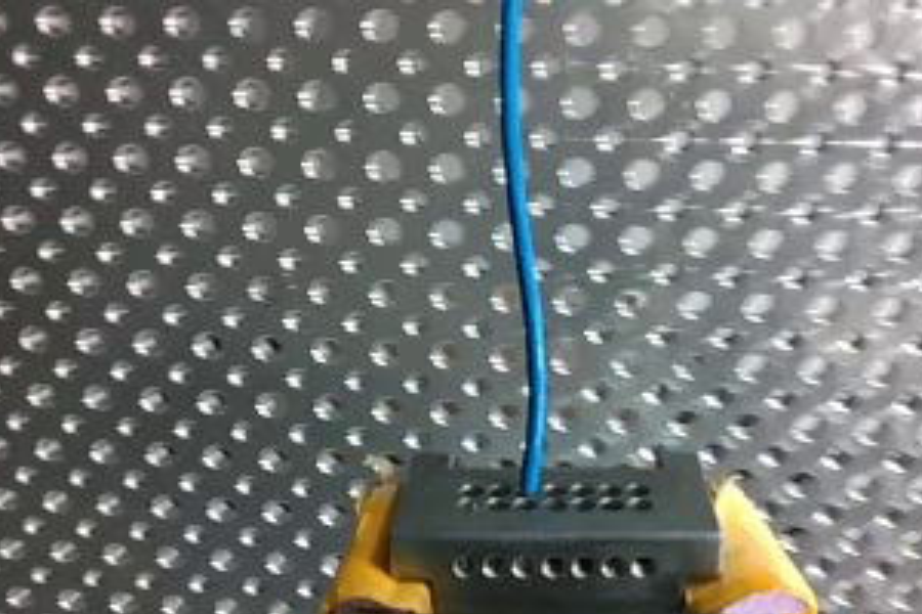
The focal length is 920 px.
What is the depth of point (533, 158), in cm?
28.2
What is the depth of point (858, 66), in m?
0.268
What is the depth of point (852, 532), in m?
0.317
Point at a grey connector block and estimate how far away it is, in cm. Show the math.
Position in the image: (551, 520)
Endpoints: (391, 534), (717, 534)
Size in the image = 717 − 391 = 326 px
Actual size ≈ 4.1 cm
Depth = focal length × actual size / size in the image = 920 × 4.1 / 326 = 11.6 cm
